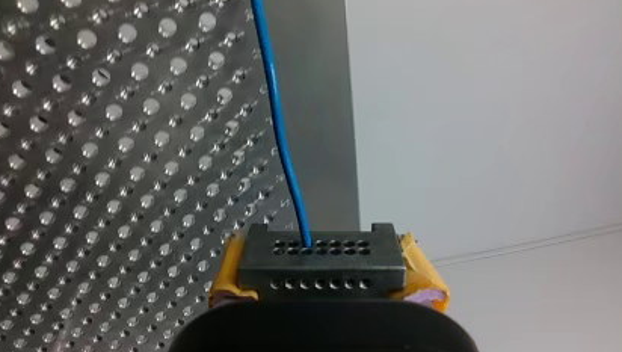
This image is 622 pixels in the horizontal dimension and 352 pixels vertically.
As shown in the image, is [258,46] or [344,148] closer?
[258,46]

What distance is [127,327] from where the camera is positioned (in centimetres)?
33.2

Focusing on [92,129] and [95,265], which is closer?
[92,129]

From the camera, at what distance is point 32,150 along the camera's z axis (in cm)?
25.3

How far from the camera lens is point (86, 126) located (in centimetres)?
25.1

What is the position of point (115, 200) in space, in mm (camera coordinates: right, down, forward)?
(-119, 15, 277)

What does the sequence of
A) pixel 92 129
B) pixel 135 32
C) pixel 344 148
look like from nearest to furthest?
pixel 135 32, pixel 92 129, pixel 344 148

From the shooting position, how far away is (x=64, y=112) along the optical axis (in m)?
0.25

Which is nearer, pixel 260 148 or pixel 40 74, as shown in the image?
pixel 40 74

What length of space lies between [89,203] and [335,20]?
18.0 cm

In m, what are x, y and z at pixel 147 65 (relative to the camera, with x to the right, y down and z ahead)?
(-0.085, -0.057, 0.240)

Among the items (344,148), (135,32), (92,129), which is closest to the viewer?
(135,32)

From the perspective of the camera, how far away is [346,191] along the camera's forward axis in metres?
0.30

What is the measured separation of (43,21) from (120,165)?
83 mm

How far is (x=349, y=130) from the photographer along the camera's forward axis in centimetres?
27.8

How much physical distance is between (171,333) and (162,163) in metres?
0.15

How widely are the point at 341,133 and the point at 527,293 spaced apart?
22.00 inches

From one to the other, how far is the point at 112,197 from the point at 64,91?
2.66 inches

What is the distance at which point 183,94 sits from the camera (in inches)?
9.86

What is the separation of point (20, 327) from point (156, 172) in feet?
0.53

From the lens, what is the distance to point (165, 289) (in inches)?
12.57

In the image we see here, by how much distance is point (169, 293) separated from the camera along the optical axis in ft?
1.06

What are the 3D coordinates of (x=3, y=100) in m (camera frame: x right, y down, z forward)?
(-0.159, -0.039, 0.237)
